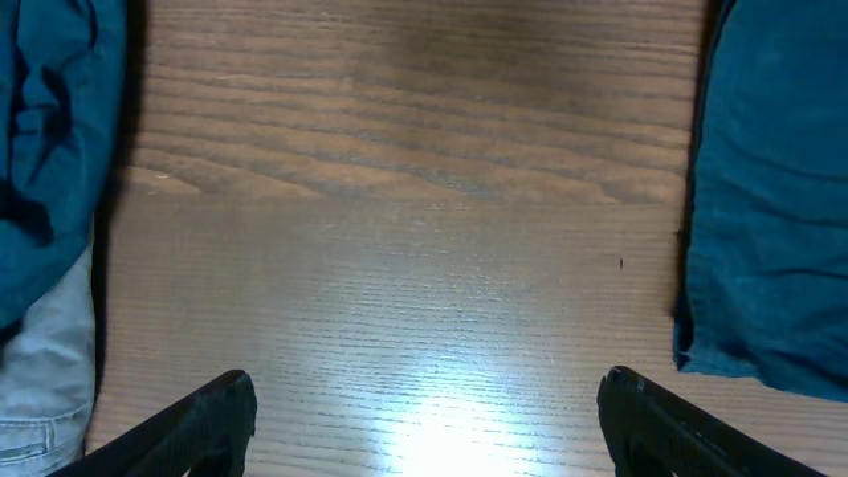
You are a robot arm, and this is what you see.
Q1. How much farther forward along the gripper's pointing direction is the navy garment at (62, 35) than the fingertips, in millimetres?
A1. 179 millimetres

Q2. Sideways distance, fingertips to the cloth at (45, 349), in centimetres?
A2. 21.6 centimetres left

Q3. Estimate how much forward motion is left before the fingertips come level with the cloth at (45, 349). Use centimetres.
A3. 11.8 centimetres

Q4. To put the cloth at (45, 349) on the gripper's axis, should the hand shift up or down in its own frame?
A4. down

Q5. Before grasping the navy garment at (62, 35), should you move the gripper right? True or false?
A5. false

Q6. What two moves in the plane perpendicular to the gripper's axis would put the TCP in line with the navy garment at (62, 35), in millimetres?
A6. 193 millimetres left / 70 millimetres up

